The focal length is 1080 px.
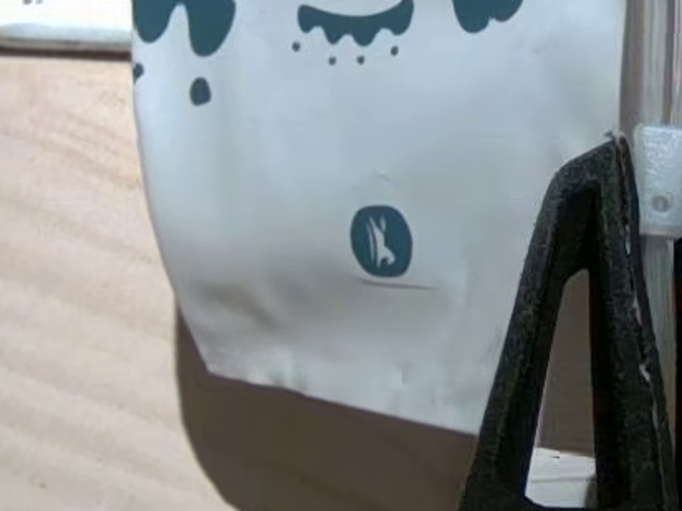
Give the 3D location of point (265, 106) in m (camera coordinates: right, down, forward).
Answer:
(-0.010, -0.022, 0.165)

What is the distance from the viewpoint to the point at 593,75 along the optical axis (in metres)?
0.13

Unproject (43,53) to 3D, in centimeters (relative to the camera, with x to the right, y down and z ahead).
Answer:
(-7.4, -5.2, 29.5)

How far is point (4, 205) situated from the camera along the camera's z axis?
0.27 m

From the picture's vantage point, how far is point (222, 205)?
0.17 m

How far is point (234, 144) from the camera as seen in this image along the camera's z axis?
6.71 inches

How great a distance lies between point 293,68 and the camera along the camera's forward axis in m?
0.16

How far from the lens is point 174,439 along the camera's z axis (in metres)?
0.24

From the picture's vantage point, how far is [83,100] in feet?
0.95

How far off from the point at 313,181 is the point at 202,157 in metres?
0.02

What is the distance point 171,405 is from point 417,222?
11.6 centimetres

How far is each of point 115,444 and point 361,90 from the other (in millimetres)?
120

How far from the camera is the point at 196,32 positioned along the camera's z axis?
0.572 ft

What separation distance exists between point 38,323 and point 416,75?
0.14 meters

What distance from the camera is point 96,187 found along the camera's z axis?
276mm

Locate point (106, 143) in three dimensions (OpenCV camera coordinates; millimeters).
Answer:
(-56, -28, 283)
